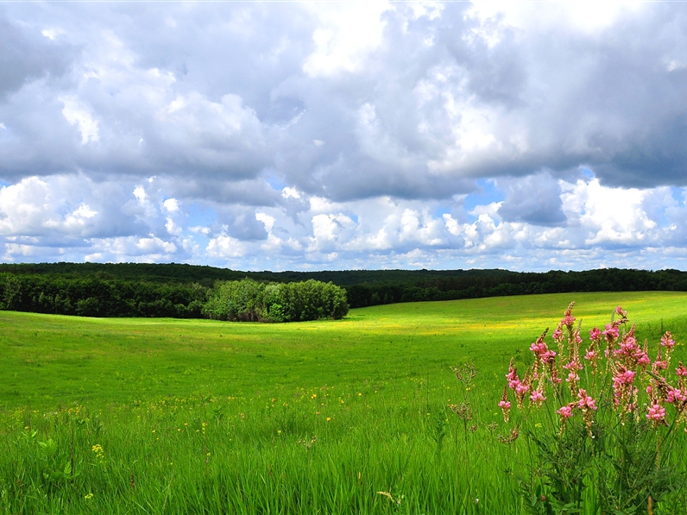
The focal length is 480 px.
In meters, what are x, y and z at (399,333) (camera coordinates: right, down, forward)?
(8.02, 10.98, 68.27)

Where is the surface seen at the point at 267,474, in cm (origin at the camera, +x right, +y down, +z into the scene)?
(-58, 167, 368)

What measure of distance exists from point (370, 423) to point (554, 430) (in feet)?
10.9

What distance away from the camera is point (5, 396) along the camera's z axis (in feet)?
85.7

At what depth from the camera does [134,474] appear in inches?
169

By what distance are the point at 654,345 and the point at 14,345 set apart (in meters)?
45.9

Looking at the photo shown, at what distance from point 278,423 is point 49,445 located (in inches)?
146

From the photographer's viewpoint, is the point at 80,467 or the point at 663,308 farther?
the point at 663,308

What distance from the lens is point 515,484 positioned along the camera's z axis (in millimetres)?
3203

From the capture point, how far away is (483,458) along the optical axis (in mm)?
3760

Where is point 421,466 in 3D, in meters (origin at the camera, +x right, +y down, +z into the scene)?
(0.60, 1.61, 3.65)

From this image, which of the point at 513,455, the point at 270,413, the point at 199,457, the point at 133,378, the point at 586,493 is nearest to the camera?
the point at 586,493

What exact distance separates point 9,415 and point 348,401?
28.4 feet

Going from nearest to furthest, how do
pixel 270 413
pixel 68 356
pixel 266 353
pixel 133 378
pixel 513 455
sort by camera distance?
pixel 513 455 → pixel 270 413 → pixel 133 378 → pixel 68 356 → pixel 266 353

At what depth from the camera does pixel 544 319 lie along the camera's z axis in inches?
3058

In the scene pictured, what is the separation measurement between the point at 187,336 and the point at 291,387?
1540 inches

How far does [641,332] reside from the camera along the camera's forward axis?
2683cm

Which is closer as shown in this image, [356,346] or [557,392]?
[557,392]

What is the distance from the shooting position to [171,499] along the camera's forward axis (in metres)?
3.47

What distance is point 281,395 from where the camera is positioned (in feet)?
69.0

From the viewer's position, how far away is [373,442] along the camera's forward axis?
458cm

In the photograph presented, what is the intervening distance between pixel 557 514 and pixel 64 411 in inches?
568

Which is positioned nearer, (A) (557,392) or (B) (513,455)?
(A) (557,392)
